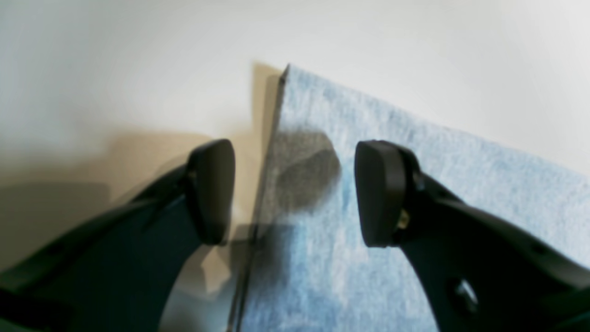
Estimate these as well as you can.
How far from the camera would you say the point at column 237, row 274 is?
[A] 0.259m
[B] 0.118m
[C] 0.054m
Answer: B
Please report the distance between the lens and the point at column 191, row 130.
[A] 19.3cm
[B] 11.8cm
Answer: B
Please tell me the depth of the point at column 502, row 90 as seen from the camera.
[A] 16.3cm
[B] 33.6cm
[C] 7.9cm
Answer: A
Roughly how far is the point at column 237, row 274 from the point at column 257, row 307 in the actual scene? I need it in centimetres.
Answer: 1.8cm
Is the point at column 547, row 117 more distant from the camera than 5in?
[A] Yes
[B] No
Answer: A
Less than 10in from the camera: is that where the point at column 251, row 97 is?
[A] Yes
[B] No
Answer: A
